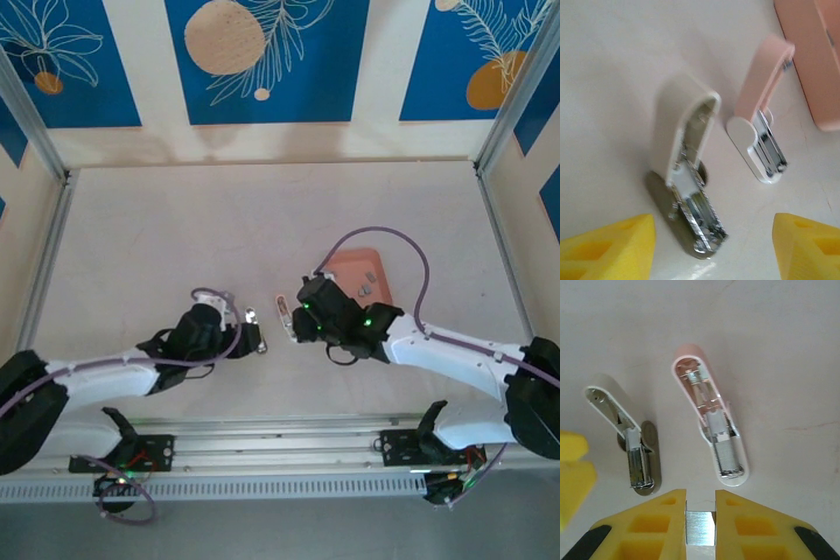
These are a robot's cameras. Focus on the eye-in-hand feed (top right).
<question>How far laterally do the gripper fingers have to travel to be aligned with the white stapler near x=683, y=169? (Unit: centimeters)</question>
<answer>Left by 1.7 centimeters</answer>
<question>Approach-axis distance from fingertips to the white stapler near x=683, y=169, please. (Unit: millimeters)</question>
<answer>40 millimeters</answer>
